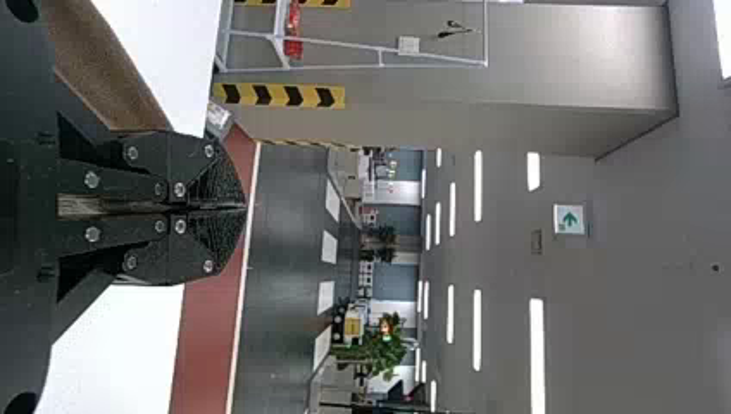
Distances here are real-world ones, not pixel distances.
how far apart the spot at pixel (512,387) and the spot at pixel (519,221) approximately 1.98 metres
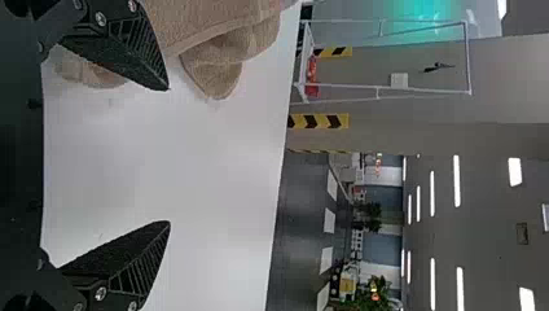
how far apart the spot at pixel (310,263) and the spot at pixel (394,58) approximately 4.10 metres
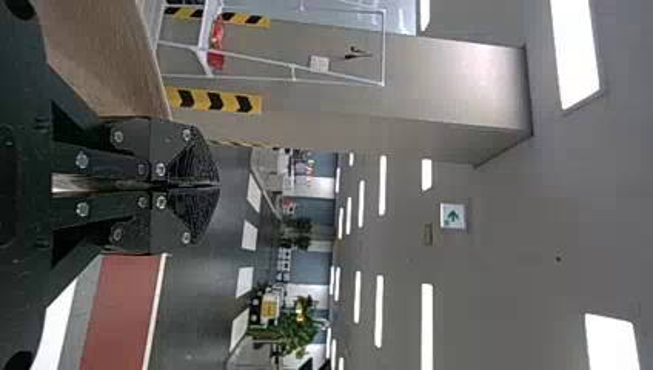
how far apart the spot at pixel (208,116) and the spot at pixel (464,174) approximately 2.43 metres
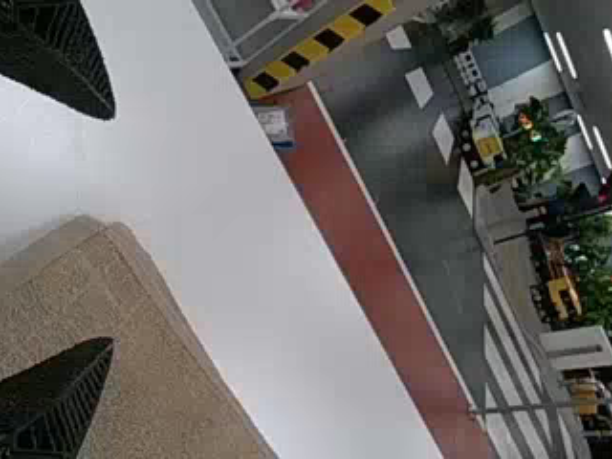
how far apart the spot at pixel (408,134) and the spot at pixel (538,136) approximately 4.48 metres
